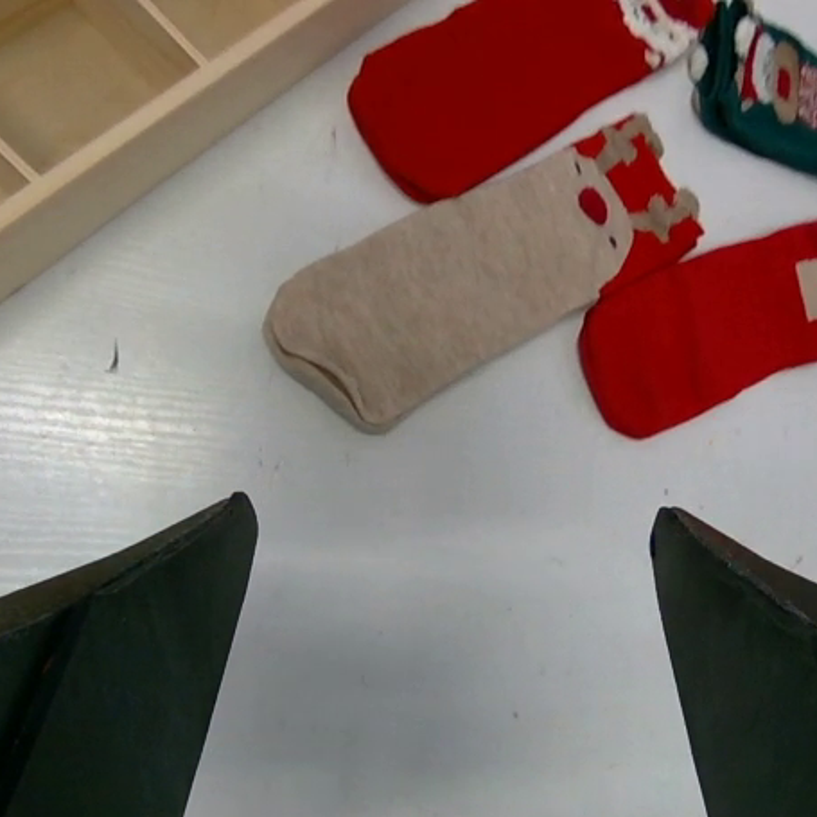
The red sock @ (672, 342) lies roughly 26.5 cm from the fingertips.
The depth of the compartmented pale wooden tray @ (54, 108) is 28.6 cm.
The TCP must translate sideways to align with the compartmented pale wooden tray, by 17.2 cm left.
